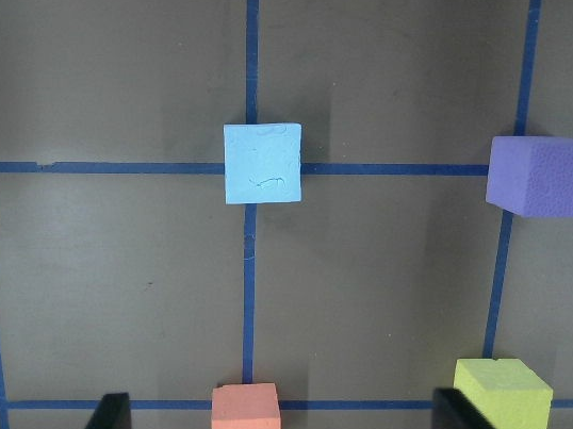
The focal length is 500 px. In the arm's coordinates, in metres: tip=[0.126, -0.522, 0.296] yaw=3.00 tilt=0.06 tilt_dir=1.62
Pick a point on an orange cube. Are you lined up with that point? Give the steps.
Orange cube: pixel (245, 412)
Where the gripper would land: (251, 230)
Gap right in the image ≈ -0.011 m
Gap up in the image ≈ -0.159 m
Image right, in the arm's axes = (cos(yaw), sin(yaw)) = (cos(3.00), sin(3.00)) = (-0.990, 0.141)
Image up, in the arm's axes = (-sin(yaw), cos(yaw)) = (-0.141, -0.990)
Move = gap right × image right + gap up × image up = -0.011 × (-0.990, 0.141) + (-0.159) × (-0.141, -0.990) = (0.033, 0.156) m
Goal = tip + move = (0.126, -0.522) + (0.033, 0.156) = (0.159, -0.366) m
Distance to move = √(0.033² + 0.156²) = 0.159 m
Lined up (within 0.02 m)? 0.159 ≥ 0.02, so no
